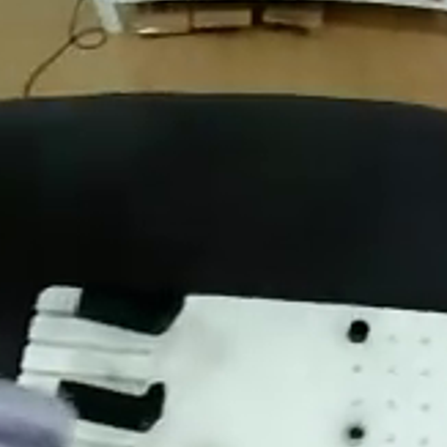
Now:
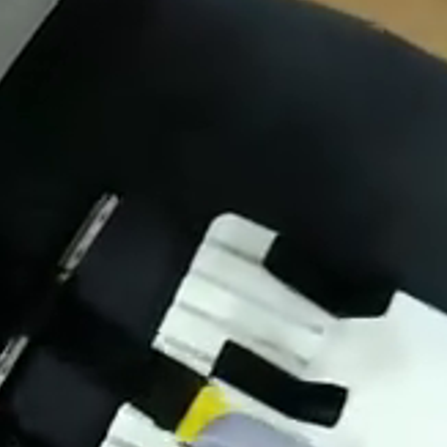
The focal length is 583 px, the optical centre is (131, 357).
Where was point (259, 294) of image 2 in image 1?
[90, 341]
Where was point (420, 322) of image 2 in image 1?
[232, 311]
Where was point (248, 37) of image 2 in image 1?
[47, 142]
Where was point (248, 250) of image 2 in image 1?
[67, 309]
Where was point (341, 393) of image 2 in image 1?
[159, 389]
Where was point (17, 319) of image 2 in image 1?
out of view
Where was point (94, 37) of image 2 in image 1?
out of view
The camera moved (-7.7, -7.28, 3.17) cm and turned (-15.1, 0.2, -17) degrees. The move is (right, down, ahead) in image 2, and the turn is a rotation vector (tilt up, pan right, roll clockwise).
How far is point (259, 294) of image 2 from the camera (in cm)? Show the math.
In image 1: (90, 341)
Lens distortion: small
With the camera's turn undone = (90, 341) rotated by (15.1, -0.2, 17) degrees = (116, 172)
Parallax in x = 116 − 259 = -143 px
Pixels from centre = 116 − 131 = -15 px
Depth = (focal length × move right − pixels from centre × move ahead) ÷ parallax = (583 × (-7.7) − (-15) × 3.17) ÷ (-143) = (-4489.1 − (-47.55)) ÷ (-143) = -4441.55 ÷ (-143) = 31.1 cm
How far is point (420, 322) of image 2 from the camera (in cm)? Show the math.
In image 1: (232, 311)
Lens distortion: too large to triangulate
Depth ≈ 28.9 cm
